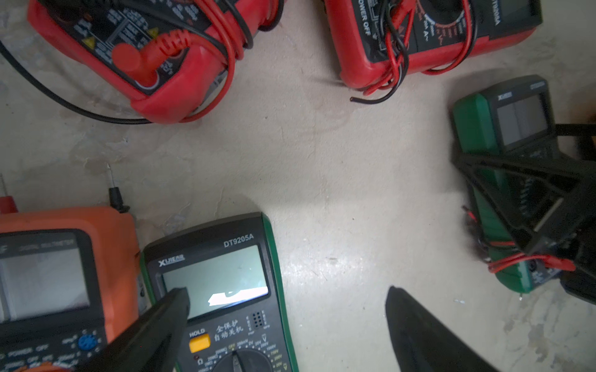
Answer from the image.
Relative to the fingertips, the closer of the orange multimeter located at (69, 252) and the green multimeter located at (218, 259) is the green multimeter.
From the current fingertip position, the red meter located at (506, 21) is reached by moving 16.7 centimetres to the right, 11.8 centimetres up and 13.1 centimetres forward.
